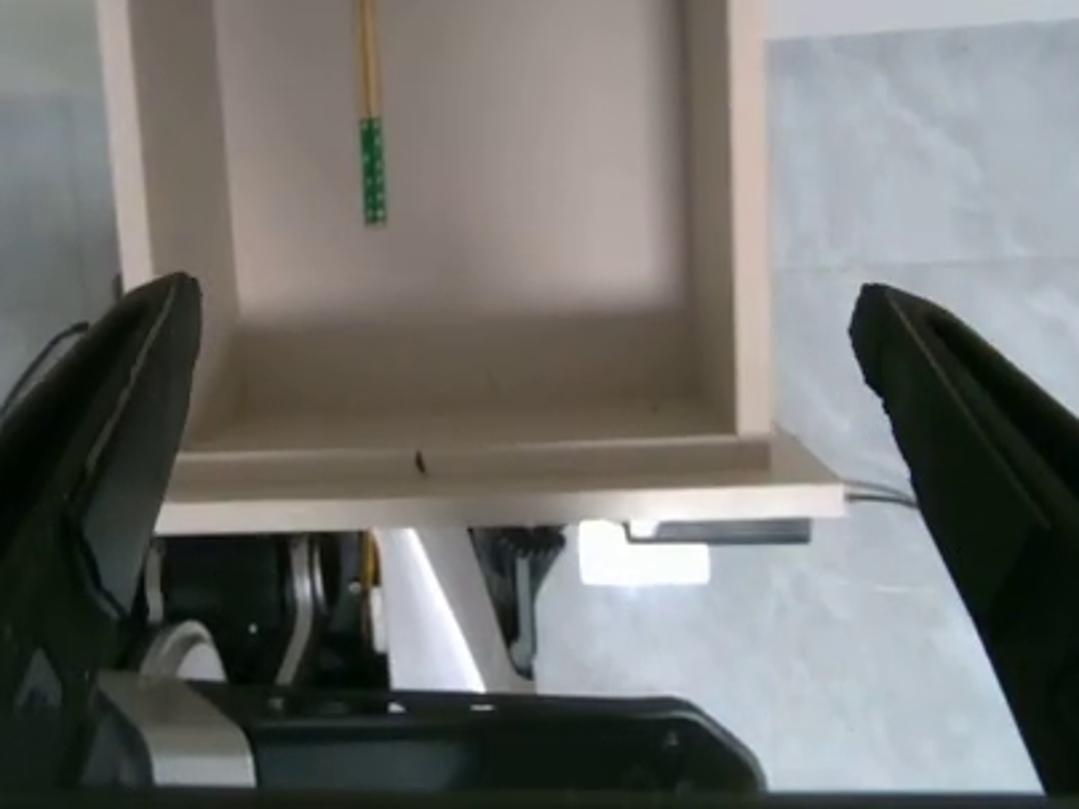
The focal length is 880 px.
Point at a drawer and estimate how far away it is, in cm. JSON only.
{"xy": [487, 359], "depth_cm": 62.8}
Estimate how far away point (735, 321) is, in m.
0.470
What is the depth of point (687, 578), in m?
0.988
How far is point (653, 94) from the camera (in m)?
0.605
